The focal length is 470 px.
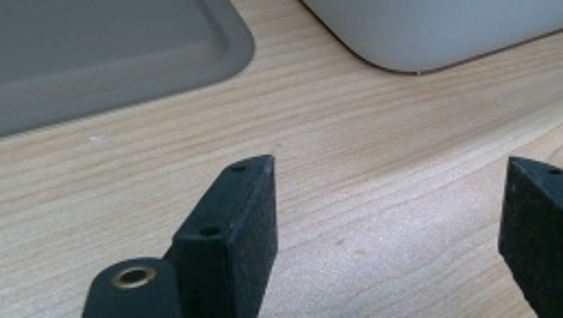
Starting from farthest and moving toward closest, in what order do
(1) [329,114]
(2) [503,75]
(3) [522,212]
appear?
(2) [503,75], (1) [329,114], (3) [522,212]

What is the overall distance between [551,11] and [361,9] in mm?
98

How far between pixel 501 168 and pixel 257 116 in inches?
3.57

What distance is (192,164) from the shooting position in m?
0.16

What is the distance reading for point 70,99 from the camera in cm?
17.4

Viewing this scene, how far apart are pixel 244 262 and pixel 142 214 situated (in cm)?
7.5

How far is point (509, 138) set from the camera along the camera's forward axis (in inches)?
6.84

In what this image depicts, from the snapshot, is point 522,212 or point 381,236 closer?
point 522,212

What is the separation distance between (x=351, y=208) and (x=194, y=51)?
9.4cm

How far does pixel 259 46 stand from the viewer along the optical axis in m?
0.20

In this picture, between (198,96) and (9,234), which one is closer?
(9,234)

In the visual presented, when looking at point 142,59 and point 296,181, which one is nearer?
point 296,181

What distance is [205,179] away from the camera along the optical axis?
0.15m

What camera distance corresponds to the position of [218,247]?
0.232ft

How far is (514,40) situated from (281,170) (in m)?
0.13

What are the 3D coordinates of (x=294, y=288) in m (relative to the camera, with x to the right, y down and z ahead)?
(0.004, 0.036, 0.130)

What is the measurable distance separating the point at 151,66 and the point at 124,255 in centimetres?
8.2

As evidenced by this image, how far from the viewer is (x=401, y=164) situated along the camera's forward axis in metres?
0.16

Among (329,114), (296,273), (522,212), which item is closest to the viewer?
(522,212)

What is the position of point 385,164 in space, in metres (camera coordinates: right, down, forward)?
(0.037, 0.002, 0.162)

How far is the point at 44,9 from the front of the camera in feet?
0.67

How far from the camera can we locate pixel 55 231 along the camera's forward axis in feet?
0.46

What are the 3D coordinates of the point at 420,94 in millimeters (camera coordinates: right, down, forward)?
(57, -26, 188)
